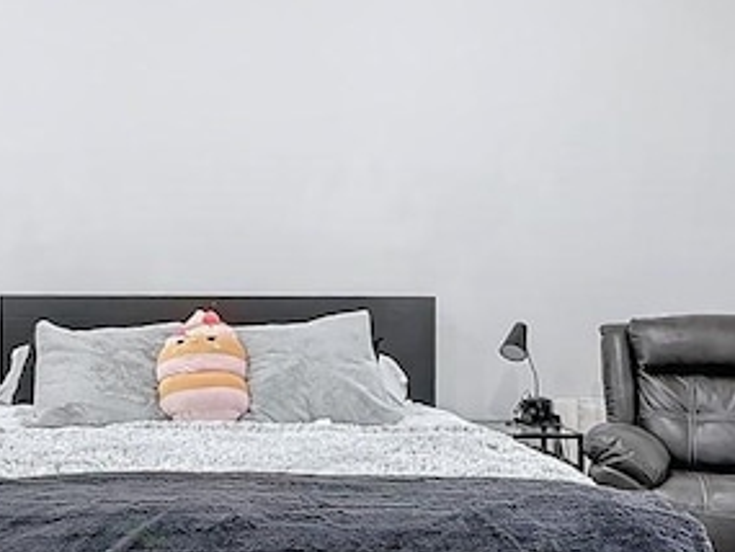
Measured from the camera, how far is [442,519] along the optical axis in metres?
2.19

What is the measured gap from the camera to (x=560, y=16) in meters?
4.91

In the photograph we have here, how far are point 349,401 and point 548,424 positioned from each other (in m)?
0.95

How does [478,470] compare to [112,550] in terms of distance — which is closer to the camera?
[112,550]

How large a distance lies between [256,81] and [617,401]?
1979 mm

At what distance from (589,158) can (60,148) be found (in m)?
2.26

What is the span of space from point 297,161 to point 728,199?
1849mm

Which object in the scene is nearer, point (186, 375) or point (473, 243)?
point (186, 375)

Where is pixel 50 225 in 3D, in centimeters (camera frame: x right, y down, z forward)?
(-136, -22, 470)

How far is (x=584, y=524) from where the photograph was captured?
2.18 m

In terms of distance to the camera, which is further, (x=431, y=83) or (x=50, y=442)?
(x=431, y=83)

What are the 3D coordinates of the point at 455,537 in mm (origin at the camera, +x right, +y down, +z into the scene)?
(160, 490, 2130)

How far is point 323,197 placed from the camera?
4.80 m

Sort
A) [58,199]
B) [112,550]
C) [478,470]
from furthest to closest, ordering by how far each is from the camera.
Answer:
[58,199], [478,470], [112,550]

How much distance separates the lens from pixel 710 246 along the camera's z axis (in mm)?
4985

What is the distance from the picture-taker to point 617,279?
4.93 meters

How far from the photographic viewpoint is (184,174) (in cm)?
476

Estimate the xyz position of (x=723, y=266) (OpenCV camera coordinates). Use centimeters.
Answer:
(151, -4, 499)

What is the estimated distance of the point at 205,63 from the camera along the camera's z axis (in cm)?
477

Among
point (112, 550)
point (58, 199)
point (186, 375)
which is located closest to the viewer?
point (112, 550)

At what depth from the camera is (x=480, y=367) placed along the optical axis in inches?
191

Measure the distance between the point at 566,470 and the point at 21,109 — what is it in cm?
288

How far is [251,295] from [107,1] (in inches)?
55.4
